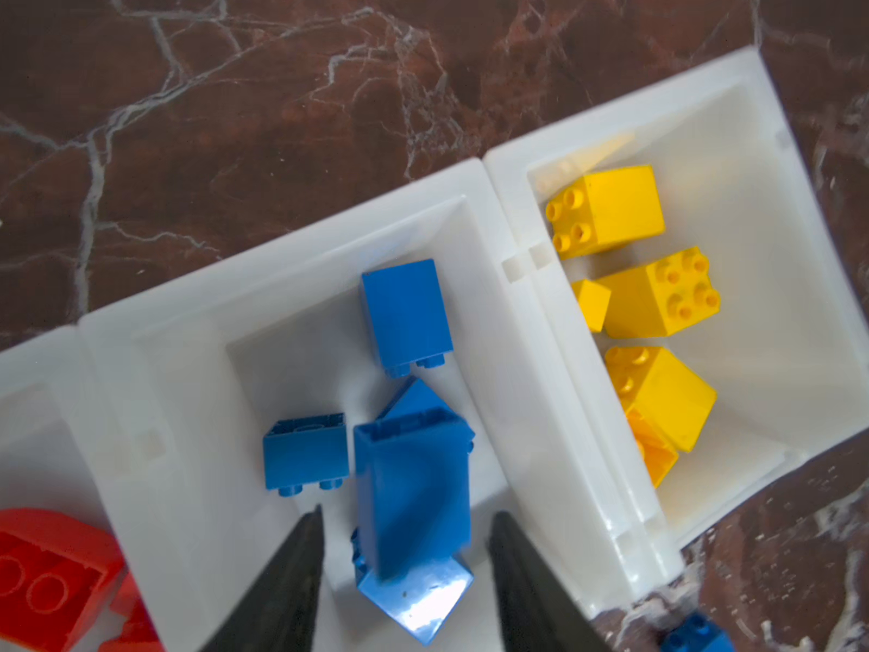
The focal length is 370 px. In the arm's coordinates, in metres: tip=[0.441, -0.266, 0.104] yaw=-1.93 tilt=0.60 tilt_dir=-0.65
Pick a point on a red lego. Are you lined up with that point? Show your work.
Red lego: at (26, 585)
Where the gripper would land if it went straight down: (391, 496)
Error right in the image ≈ -0.130 m
Error up in the image ≈ -0.035 m
Image right, in the arm's axes = (cos(yaw), sin(yaw)) = (cos(-1.93), sin(-1.93)) = (-0.352, -0.936)
Image up, in the arm's axes = (-sin(yaw), cos(yaw)) = (0.936, -0.352)
Move = error right × image right + error up × image up = -0.130 × (-0.352, -0.936) + (-0.035) × (0.936, -0.352) = (0.013, 0.134) m
Goal = tip + move = (0.441, -0.266) + (0.013, 0.134) = (0.454, -0.132) m
Distance to move = √(0.013² + 0.134²) = 0.135 m
Lined up (within 0.02 m)? 0.135 ≥ 0.02, so no
